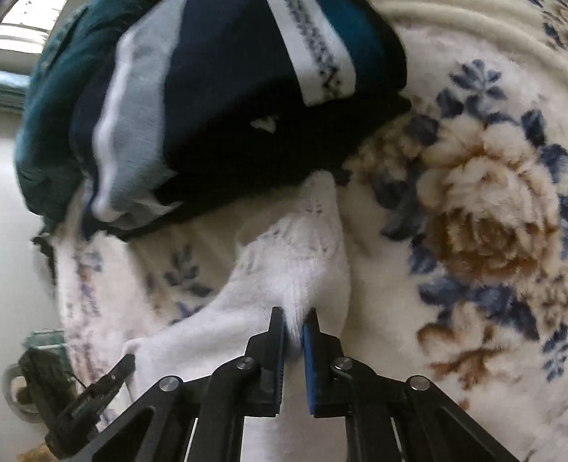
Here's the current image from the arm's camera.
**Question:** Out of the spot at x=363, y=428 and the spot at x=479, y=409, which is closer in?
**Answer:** the spot at x=363, y=428

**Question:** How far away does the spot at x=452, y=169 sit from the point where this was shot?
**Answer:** 13.5 centimeters

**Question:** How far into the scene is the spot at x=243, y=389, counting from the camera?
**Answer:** 6.8 centimeters

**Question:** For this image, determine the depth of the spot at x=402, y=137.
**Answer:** 15.2 centimeters

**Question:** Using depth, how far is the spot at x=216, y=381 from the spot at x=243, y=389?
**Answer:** 0.9 centimeters

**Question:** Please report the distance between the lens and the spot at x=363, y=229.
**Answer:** 16.5 centimeters

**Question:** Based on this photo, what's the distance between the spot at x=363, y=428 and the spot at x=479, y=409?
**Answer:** 15.5 centimeters

